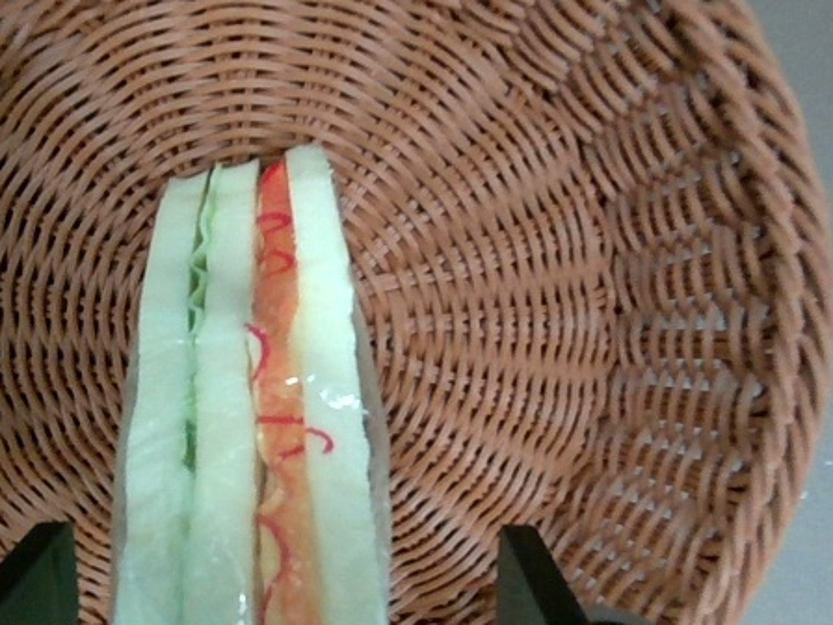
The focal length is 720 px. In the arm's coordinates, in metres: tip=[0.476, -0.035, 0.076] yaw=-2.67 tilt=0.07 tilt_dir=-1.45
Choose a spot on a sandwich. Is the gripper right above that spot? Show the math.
Sandwich: pixel (251, 471)
Spot straight below the gripper: (291, 545)
Offset right in the image: about -0.007 m
Offset up in the image: about 0.025 m
Image right, in the arm's axes = (cos(yaw), sin(yaw)) = (cos(-2.67), sin(-2.67)) = (-0.891, -0.454)
Image up, in the arm's axes = (-sin(yaw), cos(yaw)) = (0.454, -0.891)
Move = offset right * image right + offset up * image up = -0.007 * (-0.891, -0.454) + 0.025 * (0.454, -0.891) = (0.018, -0.019) m
Goal = tip + move = (0.476, -0.035) + (0.018, -0.019) = (0.494, -0.054) m
Length of the move = sqrt(0.018^2 + (-0.019)^2) = 0.026 m
Lined up (within 0.02 m)? 0.026 >= 0.02, so no
